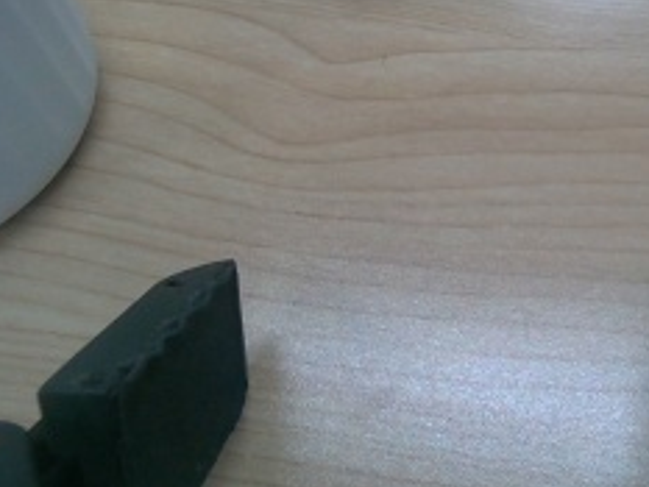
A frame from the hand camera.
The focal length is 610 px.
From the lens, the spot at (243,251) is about 12.2 cm away.
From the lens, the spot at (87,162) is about 13.8 cm away.
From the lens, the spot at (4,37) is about 11.2 cm away.
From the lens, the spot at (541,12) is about 14.4 cm away.
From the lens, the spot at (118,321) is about 7.8 cm away.
